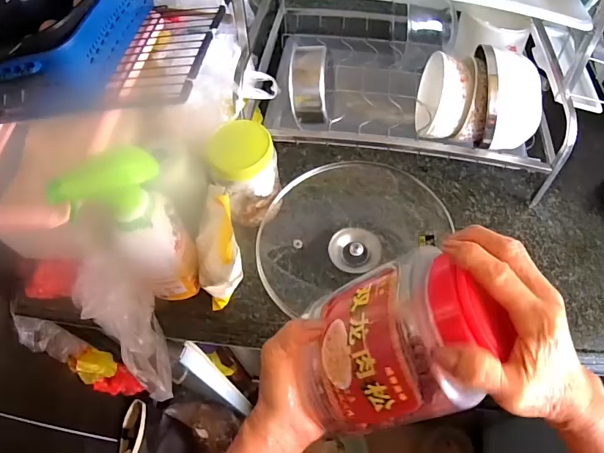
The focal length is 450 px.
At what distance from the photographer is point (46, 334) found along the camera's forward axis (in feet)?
2.10

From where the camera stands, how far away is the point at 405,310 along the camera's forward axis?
0.28m

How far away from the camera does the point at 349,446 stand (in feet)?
3.00

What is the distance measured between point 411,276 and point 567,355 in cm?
11.3

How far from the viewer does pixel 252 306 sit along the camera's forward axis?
52.0cm

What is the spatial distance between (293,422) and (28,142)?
476 mm

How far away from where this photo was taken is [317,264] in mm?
544

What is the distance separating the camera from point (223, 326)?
0.50m

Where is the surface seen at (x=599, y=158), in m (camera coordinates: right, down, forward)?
(0.483, -0.132, 0.621)

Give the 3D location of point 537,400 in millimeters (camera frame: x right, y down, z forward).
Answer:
(139, 98, 223)

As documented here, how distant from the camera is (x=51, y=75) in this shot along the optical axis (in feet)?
1.29

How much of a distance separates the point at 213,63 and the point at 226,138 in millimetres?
112

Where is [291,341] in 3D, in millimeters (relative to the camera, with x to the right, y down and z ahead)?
(-8, 87, 336)

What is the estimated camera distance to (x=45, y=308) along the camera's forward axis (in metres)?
0.54

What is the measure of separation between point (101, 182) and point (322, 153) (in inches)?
13.27

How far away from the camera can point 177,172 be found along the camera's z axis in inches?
19.35
